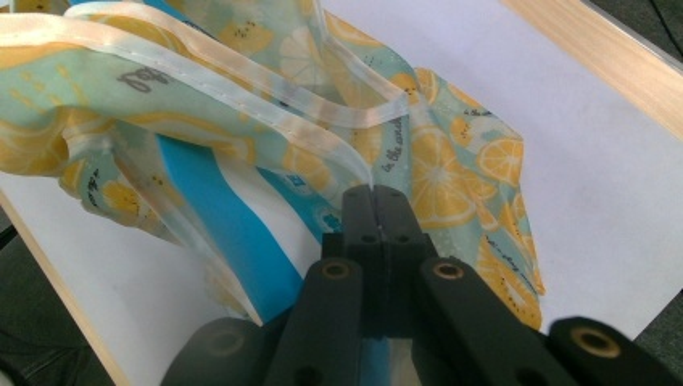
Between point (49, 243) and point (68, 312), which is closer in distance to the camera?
point (49, 243)

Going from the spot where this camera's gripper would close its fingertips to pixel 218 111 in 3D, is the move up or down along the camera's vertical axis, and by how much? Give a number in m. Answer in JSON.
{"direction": "up", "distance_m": 0.031}

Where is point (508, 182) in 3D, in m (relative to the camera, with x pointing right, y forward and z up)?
(0.132, 0.275, 0.008)

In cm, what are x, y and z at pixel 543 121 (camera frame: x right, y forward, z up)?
(18.8, 32.3, 6.6)

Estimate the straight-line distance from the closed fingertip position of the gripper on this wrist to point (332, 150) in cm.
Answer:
3.0

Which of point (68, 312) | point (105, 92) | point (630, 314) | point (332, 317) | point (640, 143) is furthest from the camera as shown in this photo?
point (68, 312)

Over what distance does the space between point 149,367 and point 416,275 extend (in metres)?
0.331

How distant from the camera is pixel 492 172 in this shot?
27.6cm

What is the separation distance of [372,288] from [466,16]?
0.358 metres

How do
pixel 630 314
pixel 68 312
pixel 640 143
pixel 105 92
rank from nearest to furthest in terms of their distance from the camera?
pixel 105 92 < pixel 630 314 < pixel 640 143 < pixel 68 312

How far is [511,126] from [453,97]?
0.066 meters

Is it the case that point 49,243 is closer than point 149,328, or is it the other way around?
point 149,328

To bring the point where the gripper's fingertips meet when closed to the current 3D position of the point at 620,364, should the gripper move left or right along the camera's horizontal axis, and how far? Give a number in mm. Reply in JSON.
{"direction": "right", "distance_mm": 30}

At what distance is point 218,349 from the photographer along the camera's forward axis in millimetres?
54

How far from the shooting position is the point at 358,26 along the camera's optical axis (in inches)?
14.07

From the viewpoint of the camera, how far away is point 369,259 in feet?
0.264

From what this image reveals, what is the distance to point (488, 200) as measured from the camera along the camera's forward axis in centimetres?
26.7

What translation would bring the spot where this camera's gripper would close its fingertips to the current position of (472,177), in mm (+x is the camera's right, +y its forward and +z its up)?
(95, 163, 18)

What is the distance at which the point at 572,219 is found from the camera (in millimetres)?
304

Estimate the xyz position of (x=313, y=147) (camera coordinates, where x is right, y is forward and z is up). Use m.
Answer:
(-0.010, 0.125, 0.016)

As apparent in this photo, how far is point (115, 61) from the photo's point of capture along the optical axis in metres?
0.094

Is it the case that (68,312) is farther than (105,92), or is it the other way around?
(68,312)

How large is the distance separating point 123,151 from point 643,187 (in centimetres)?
38.6

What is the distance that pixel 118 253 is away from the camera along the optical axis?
1.089 ft

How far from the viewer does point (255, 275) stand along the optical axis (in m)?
0.097

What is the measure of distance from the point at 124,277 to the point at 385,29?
1.152 feet

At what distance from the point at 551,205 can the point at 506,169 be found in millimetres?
70
